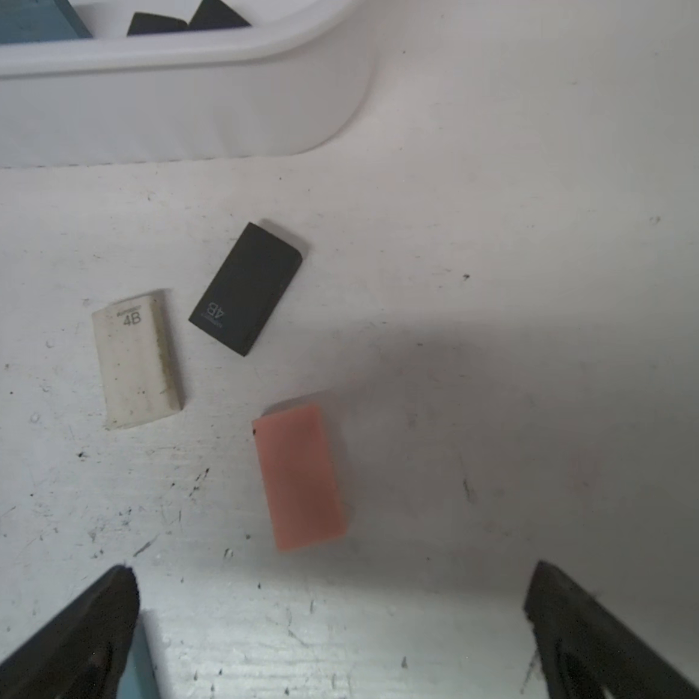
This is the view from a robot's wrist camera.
Input: In standard image coordinates, where y grows downward, which of the pink eraser at pixel (306, 511) or the black eraser at pixel (242, 296) has the smaller y value?
Output: the black eraser
Input: Using top-left origin pixel coordinates, which of the pink eraser at pixel (306, 511) or the white eraser at pixel (138, 381) has the minimum vertical coordinate?
Output: the white eraser
Input: Suppose the robot spins its wrist half a turn around the camera's viewing axis. Would the white eraser at pixel (138, 381) then appear left or right of the pink eraser at pixel (306, 511)?
Output: right
Input: The black eraser at pixel (242, 296) would end up on which side, left or right, if the picture were turned through 360°?
Output: left
